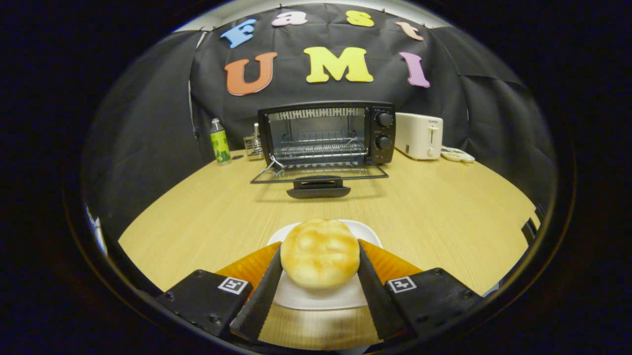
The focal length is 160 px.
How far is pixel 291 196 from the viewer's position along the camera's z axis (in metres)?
0.295

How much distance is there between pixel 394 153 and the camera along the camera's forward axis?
518 millimetres

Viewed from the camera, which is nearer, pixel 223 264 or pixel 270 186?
pixel 223 264

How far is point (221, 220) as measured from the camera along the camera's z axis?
0.251 meters

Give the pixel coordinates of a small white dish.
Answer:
(457, 155)

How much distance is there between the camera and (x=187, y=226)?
9.02 inches

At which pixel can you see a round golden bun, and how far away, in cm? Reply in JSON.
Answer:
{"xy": [320, 252], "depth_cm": 10.8}

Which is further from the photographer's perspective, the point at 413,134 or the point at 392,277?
the point at 413,134

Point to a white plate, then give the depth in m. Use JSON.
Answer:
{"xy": [321, 296], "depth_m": 0.123}

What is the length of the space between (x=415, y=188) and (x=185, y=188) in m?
0.651

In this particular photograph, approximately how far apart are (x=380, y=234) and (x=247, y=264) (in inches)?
6.79

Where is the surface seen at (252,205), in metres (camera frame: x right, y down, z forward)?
(-0.131, 0.048, 0.291)

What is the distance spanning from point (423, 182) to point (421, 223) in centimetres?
15.6

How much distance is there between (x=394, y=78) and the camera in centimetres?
60.9

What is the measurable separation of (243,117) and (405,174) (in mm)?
785

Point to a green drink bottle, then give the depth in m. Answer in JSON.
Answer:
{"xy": [219, 142], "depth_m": 0.496}

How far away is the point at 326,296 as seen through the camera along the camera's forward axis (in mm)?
123

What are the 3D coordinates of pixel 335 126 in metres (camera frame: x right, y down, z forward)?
(0.057, -0.248, 0.570)

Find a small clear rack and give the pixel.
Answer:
(254, 143)

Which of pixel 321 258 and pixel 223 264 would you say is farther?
pixel 223 264

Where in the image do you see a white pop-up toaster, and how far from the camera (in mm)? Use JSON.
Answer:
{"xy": [419, 135], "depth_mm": 403}

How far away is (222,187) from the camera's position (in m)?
0.375

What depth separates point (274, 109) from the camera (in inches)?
13.09
